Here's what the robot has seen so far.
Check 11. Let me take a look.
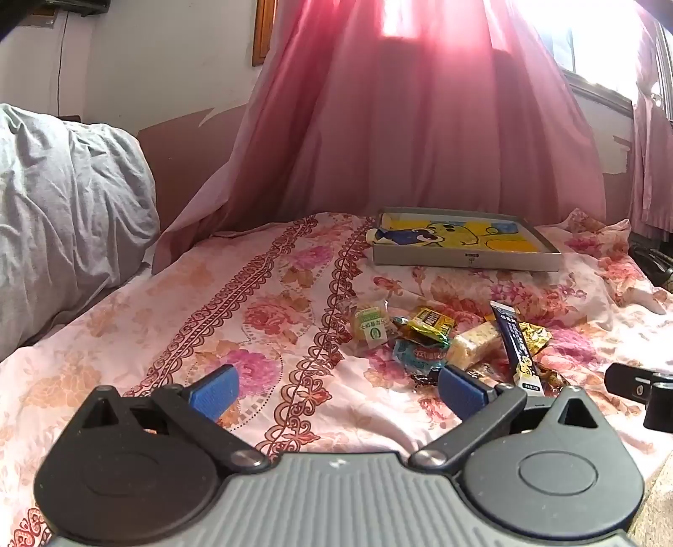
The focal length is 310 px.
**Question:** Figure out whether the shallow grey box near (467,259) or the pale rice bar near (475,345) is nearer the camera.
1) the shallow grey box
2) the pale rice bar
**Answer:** 2) the pale rice bar

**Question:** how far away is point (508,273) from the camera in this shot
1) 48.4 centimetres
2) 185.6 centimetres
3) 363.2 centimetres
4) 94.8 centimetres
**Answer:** 1) 48.4 centimetres

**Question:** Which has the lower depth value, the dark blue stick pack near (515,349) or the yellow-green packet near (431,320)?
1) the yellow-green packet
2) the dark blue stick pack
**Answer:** 2) the dark blue stick pack

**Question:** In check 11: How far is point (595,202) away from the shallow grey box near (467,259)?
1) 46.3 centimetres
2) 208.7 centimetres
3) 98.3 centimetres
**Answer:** 1) 46.3 centimetres

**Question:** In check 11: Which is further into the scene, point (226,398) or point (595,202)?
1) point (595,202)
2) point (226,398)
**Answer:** 1) point (595,202)

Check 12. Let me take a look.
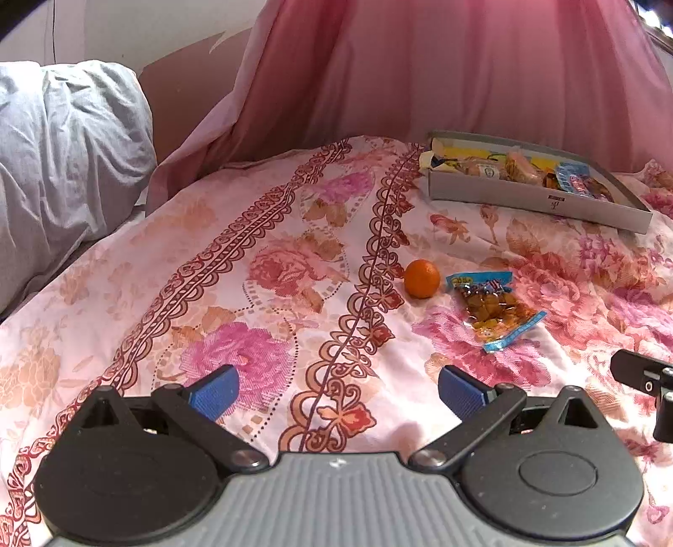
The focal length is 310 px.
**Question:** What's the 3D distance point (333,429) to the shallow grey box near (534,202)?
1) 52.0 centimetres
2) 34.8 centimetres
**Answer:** 2) 34.8 centimetres

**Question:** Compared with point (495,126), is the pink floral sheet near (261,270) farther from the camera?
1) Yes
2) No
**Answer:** 2) No

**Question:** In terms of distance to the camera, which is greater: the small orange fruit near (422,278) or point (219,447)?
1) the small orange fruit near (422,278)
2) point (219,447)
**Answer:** 1) the small orange fruit near (422,278)

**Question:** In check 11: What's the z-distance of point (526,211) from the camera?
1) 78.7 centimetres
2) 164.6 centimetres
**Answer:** 1) 78.7 centimetres

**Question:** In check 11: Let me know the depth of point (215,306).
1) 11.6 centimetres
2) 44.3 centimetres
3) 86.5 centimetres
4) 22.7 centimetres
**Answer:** 2) 44.3 centimetres

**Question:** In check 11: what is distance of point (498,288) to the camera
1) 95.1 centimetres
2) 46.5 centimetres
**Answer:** 2) 46.5 centimetres

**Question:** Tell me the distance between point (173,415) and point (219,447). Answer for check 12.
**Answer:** 2.1 centimetres.

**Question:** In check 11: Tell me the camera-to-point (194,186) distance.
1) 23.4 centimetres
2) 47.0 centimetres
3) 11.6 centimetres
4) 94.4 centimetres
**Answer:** 4) 94.4 centimetres

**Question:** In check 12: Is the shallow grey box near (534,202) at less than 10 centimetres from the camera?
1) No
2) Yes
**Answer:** 1) No

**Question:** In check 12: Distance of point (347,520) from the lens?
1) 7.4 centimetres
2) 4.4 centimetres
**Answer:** 2) 4.4 centimetres

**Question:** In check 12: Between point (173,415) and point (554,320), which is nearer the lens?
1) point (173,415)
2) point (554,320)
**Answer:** 1) point (173,415)

